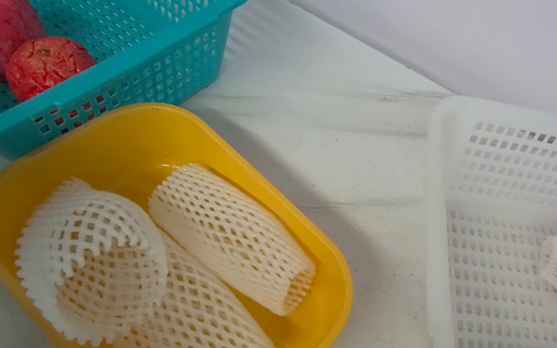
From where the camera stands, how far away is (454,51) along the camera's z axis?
0.48 metres

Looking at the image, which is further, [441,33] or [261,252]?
[441,33]

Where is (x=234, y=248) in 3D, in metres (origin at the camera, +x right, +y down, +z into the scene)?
(-0.029, 0.052, 0.302)

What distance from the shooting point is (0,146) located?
1.093ft

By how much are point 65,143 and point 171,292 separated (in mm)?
135

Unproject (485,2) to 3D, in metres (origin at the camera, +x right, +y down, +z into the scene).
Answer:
(0.230, -0.179, 0.422)

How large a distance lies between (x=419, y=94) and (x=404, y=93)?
20 millimetres

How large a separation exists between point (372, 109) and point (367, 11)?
0.14 metres

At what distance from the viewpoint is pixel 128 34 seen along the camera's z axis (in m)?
0.51

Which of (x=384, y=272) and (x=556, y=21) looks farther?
(x=556, y=21)

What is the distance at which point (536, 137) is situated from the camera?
0.34 metres

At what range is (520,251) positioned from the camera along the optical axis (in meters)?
0.35

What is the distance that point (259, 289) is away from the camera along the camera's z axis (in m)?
0.30

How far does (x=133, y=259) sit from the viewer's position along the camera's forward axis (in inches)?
10.62

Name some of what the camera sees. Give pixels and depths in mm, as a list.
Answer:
- yellow tray [7, 204]: 330 mm
- white lattice basket [432, 160]: 292 mm

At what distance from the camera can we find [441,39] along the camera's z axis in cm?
48.2

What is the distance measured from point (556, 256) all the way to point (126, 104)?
0.40 m

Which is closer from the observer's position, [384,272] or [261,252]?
[261,252]
